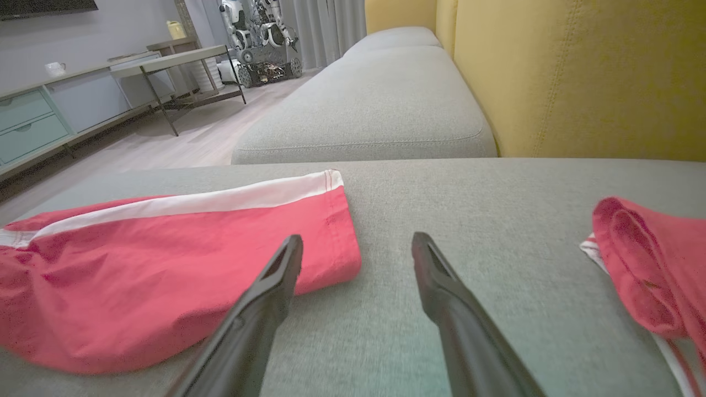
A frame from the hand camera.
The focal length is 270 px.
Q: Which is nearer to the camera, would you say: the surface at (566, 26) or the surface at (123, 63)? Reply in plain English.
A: The surface at (566, 26) and the surface at (123, 63) differ in depth, and the closer of them is the surface at (566, 26).
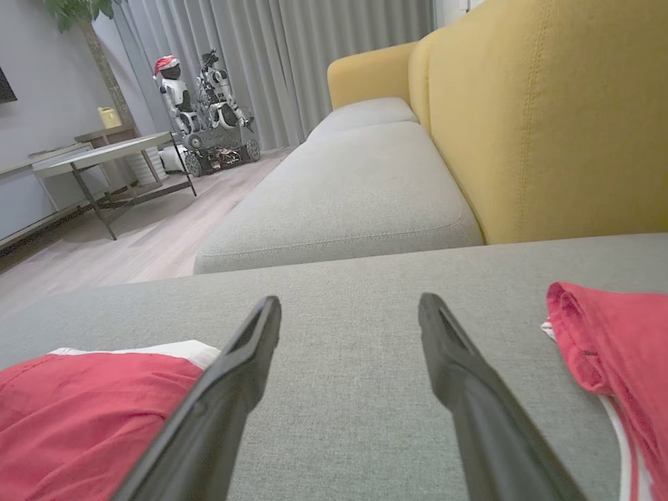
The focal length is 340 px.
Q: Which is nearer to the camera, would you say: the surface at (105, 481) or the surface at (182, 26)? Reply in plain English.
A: The surface at (105, 481) and the surface at (182, 26) differ in depth, and the closer of them is the surface at (105, 481).
